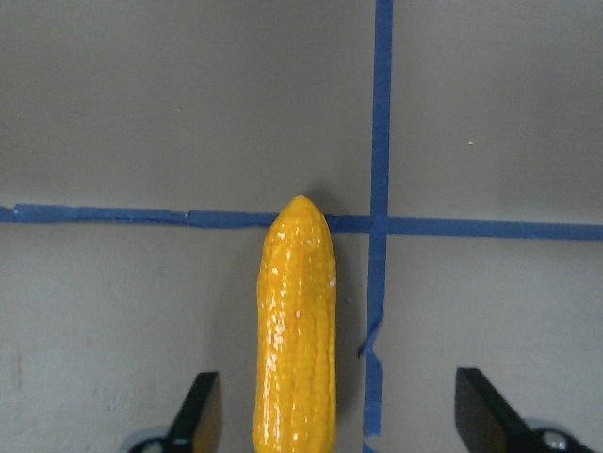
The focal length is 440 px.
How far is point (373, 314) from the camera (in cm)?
24.5
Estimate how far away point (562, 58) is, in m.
0.250
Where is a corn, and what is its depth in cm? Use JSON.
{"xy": [294, 417], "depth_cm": 20.2}
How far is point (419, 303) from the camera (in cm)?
24.7
